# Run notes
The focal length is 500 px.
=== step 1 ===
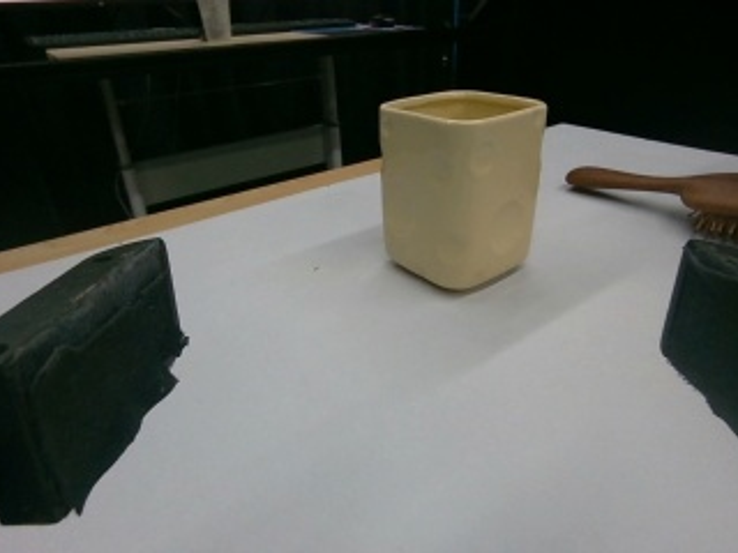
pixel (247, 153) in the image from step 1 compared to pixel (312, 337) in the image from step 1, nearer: pixel (312, 337) in the image from step 1
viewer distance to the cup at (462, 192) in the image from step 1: 28.3 cm
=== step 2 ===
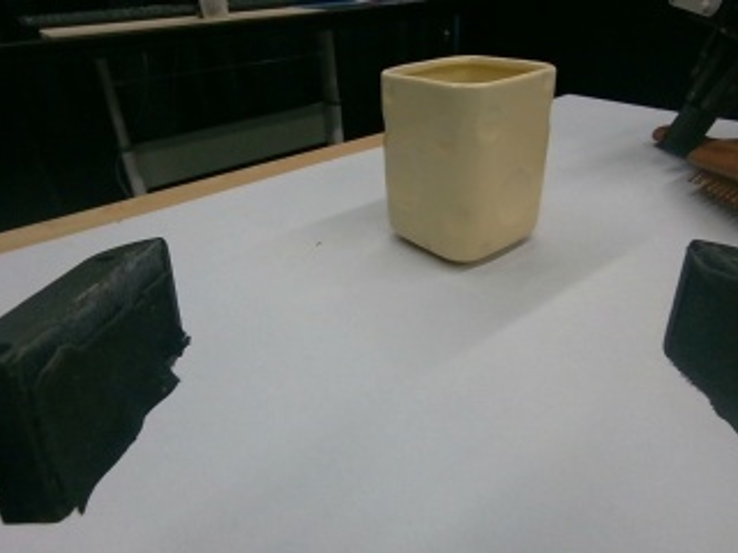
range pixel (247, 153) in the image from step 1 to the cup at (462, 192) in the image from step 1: 163.2 cm
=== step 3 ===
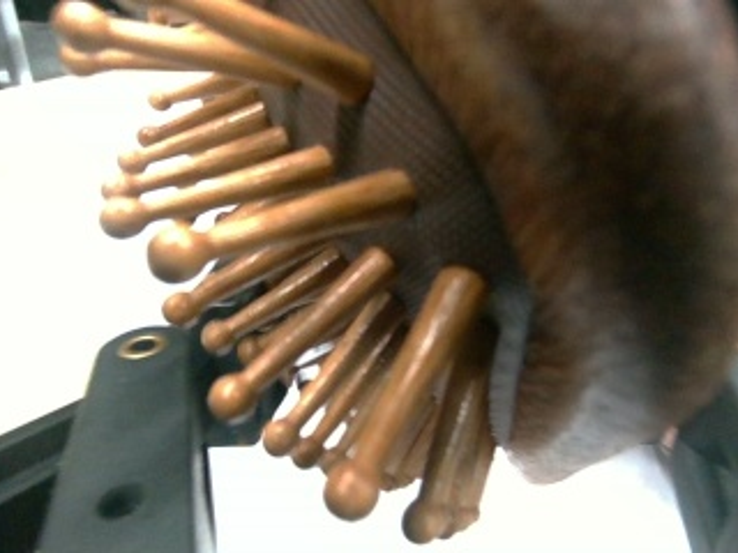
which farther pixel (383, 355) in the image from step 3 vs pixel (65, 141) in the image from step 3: pixel (65, 141) in the image from step 3
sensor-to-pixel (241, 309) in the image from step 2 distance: 29.1 cm
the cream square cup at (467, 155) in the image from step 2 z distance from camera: 27.1 cm
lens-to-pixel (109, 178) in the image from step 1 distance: 159.9 cm
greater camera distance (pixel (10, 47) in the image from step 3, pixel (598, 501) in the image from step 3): pixel (10, 47) in the image from step 3
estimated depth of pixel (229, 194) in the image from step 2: 44.7 cm
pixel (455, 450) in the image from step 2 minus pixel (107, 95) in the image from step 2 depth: -123.9 cm
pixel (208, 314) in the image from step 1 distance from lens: 31.7 cm
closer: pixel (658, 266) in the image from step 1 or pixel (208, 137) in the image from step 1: pixel (658, 266) in the image from step 1
